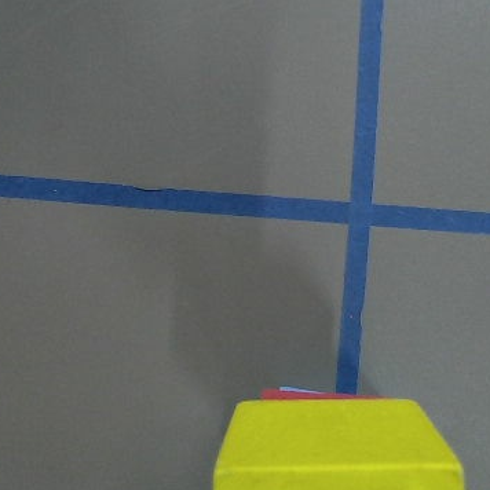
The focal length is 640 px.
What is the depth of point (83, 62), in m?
0.283
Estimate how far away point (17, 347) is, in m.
0.287
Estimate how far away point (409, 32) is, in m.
0.284
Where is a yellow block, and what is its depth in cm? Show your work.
Position in the image: (357, 461)
Edges: (218, 463), (459, 463)
Apparent size = 459 − 218 = 241 px
True size ≈ 5.6 cm
Distance = focal length × true size ÷ apparent size = 640 × 5.6 ÷ 241 = 14.9 cm
